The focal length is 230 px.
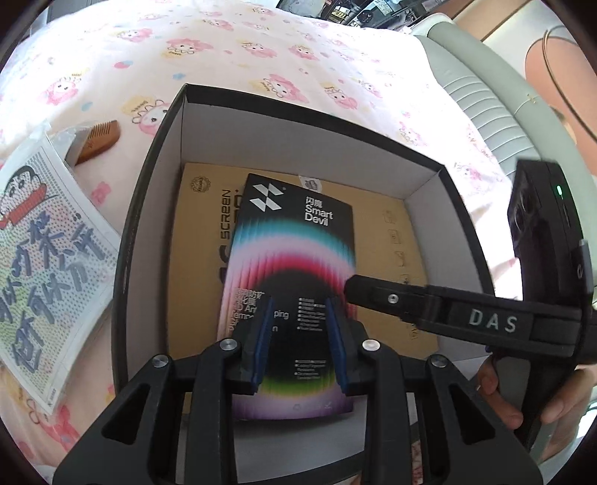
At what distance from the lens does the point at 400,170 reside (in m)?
0.24

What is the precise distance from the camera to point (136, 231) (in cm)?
8.4

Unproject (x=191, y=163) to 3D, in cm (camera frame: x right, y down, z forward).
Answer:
(-9.9, -7.6, 19.2)

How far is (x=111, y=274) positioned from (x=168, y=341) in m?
0.06

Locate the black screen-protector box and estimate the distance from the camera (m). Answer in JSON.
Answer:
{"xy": [295, 284], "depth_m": 0.161}

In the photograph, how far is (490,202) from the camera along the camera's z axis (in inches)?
14.49

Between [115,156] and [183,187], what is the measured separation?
0.09 m

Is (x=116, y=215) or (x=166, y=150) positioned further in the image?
(x=116, y=215)

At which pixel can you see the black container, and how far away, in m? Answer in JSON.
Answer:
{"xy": [149, 209], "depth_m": 0.104}

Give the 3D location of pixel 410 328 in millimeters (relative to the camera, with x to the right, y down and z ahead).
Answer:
(123, 91, 213)

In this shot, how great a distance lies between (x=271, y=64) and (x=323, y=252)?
39.7cm

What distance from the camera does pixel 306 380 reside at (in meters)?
0.13

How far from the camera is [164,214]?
0.463ft

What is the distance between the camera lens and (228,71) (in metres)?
0.28

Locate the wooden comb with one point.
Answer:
(99, 140)

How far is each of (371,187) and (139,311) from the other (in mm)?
266

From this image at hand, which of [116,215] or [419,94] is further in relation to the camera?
[419,94]

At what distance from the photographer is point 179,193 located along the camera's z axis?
0.17 m

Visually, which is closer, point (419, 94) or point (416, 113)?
point (416, 113)

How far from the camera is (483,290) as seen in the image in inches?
7.20
